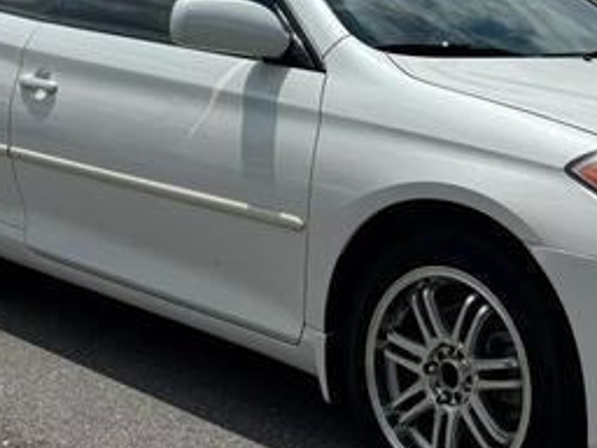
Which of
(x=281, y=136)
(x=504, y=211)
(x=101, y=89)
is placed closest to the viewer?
(x=504, y=211)

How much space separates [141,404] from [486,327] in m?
1.37

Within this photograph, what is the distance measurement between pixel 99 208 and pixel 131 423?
69 centimetres

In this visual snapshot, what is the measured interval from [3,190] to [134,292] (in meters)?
0.81

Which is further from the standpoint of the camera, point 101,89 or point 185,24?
point 101,89

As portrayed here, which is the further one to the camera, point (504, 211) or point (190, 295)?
point (190, 295)

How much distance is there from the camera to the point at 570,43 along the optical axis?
3.87m

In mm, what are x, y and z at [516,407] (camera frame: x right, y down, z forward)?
(497, 420, 2806)

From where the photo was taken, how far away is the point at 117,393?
3943mm

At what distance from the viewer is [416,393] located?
302 centimetres

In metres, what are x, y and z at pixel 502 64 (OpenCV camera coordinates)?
(0.55, -0.44, 3.36)

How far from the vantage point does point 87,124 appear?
398cm

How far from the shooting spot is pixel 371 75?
3159 millimetres

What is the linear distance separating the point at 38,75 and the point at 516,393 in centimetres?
215

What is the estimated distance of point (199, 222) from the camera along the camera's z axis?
11.7ft

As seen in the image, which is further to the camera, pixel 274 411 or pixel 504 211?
pixel 274 411

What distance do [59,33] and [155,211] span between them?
34.8 inches

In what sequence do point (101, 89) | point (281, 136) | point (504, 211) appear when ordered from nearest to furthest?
1. point (504, 211)
2. point (281, 136)
3. point (101, 89)

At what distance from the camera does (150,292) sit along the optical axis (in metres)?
3.80

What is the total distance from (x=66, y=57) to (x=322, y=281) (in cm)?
142

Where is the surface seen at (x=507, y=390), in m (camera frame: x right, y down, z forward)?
(0.48, 0.38, 2.81)

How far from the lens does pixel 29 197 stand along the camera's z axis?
14.0 ft

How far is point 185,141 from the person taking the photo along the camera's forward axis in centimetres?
359
